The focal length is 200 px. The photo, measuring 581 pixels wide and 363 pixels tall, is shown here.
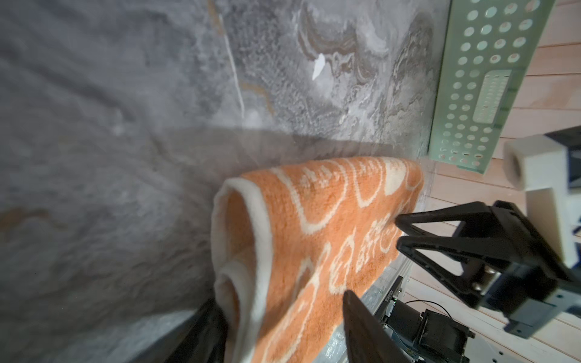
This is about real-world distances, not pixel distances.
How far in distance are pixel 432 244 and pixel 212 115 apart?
21.6cm

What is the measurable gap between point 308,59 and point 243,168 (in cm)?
5.8

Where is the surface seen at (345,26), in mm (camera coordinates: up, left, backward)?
(80, -32, -108)

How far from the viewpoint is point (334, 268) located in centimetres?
13.5

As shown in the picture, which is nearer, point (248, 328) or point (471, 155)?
point (248, 328)

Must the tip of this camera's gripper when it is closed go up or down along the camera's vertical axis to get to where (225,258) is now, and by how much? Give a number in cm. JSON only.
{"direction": "up", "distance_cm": 2.4}

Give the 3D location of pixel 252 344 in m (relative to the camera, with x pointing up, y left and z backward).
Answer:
(-0.059, 0.013, -0.081)

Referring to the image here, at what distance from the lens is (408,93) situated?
8.32 inches

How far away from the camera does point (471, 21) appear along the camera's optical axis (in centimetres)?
23.0

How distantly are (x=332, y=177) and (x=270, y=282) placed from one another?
0.181 ft

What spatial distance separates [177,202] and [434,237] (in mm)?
220

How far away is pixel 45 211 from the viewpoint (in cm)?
4.7

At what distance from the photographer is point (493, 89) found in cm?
25.0

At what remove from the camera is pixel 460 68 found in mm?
262

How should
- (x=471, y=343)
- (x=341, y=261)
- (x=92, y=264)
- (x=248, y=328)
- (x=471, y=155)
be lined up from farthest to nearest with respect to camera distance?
(x=471, y=343) → (x=471, y=155) → (x=341, y=261) → (x=248, y=328) → (x=92, y=264)

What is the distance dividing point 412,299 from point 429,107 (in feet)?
2.369

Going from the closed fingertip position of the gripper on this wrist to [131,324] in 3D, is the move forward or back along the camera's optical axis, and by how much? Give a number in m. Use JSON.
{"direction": "back", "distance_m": 0.026}

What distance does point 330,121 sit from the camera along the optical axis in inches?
4.76

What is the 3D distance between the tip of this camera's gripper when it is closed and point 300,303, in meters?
0.017

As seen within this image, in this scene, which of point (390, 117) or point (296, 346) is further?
point (390, 117)

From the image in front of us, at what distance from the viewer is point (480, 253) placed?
6.59 inches

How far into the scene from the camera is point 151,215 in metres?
0.064

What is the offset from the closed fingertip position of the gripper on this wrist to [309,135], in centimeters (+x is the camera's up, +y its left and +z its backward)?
(7.7, -1.4, -1.6)

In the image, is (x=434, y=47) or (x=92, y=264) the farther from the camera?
(x=434, y=47)

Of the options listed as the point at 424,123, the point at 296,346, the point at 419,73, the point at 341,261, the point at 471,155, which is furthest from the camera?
the point at 471,155

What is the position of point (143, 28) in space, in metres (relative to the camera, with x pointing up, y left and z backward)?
(0.037, 0.036, -0.051)

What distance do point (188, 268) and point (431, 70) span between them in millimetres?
324
